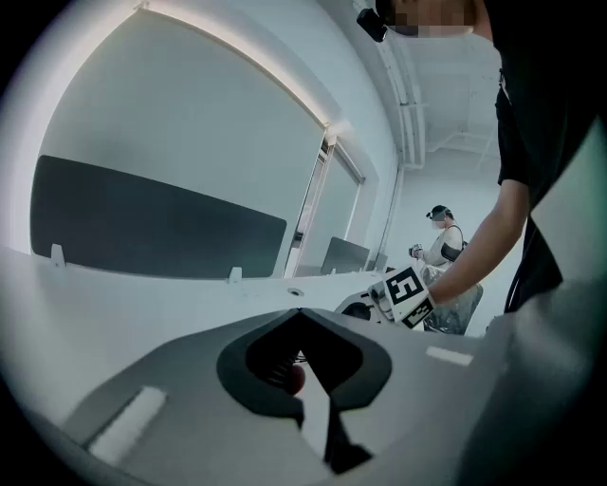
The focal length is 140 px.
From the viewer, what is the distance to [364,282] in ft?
3.374

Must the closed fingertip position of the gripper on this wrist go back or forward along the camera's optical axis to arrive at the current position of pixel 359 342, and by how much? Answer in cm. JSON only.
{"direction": "back", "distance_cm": 5.4}

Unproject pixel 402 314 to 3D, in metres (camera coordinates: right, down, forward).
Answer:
(0.147, 0.108, 0.169)

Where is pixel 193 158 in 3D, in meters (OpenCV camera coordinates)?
(-0.414, -0.316, 0.425)

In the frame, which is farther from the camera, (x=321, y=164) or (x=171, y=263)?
(x=321, y=164)

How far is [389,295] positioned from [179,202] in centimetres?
49.7

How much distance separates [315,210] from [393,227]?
1826 mm

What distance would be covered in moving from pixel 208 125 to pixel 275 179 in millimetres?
410

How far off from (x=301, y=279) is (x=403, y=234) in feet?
7.182

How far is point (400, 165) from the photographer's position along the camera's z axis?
2.141 m

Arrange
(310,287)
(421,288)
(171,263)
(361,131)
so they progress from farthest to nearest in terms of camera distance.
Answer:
(361,131) → (310,287) → (171,263) → (421,288)

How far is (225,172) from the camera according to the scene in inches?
21.18

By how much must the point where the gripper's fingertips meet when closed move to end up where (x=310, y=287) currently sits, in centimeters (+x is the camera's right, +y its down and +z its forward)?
(3.5, 16.4, 53.6)

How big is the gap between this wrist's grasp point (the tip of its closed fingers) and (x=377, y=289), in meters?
0.181

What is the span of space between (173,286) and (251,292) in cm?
23.4

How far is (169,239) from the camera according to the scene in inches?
11.70

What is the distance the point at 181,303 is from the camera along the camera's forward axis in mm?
260

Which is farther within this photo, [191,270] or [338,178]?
[338,178]

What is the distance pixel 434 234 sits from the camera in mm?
1761

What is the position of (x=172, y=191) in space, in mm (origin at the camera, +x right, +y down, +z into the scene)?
(-320, -123, 274)

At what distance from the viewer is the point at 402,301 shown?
17.8cm

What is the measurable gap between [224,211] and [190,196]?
0.103m

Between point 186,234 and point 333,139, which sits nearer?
point 186,234

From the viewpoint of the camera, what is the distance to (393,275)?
21.7 cm

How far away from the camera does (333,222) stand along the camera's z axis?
130.8 centimetres

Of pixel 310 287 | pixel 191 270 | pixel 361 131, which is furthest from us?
pixel 361 131

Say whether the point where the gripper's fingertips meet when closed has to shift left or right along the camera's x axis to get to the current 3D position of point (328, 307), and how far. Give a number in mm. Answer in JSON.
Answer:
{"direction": "right", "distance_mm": 94}
